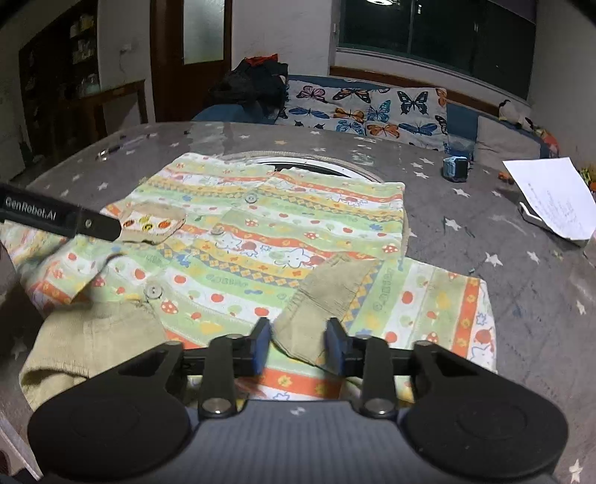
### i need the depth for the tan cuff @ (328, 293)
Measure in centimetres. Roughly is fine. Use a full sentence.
Seen from the camera, the tan cuff @ (328, 293) lies at a depth of 18 cm.

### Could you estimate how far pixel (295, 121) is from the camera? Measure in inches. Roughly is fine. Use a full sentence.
Pixel (295, 121) is at a depth of 67 in.

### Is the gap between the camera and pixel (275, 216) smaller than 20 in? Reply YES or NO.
YES.

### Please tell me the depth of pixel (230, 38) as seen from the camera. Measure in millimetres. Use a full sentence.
From the lens, pixel (230, 38) is about 1667 mm away.

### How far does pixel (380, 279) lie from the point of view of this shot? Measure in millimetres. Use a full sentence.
Pixel (380, 279) lies at roughly 186 mm from the camera.

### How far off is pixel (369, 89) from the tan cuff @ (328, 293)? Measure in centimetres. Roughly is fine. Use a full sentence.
From the tan cuff @ (328, 293) to pixel (369, 89) it is 191 cm.

